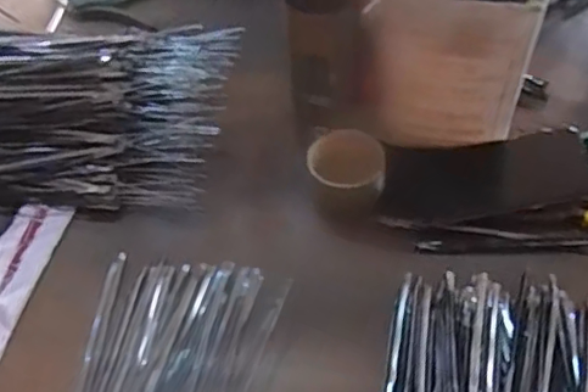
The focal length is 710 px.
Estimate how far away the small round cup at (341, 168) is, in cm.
60.9
